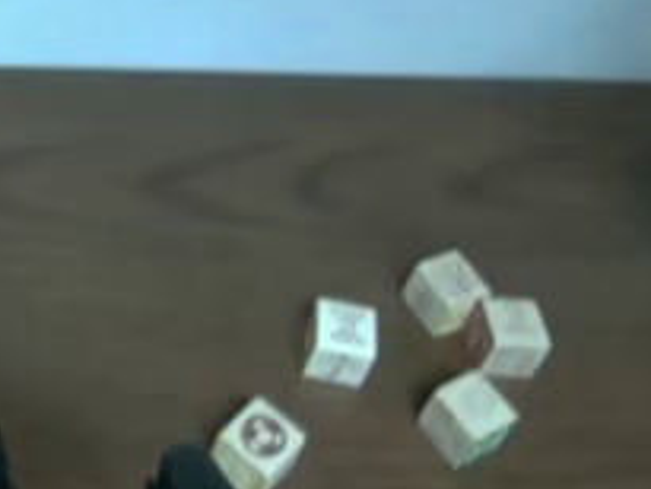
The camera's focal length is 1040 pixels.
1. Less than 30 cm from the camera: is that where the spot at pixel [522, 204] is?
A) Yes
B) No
B
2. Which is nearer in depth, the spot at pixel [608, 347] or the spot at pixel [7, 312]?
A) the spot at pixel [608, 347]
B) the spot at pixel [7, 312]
B
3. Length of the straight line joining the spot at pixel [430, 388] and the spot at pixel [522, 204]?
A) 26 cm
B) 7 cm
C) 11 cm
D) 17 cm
D
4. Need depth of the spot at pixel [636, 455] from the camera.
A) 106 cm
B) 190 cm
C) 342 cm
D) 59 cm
D
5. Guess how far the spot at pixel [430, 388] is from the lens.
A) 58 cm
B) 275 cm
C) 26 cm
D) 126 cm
A
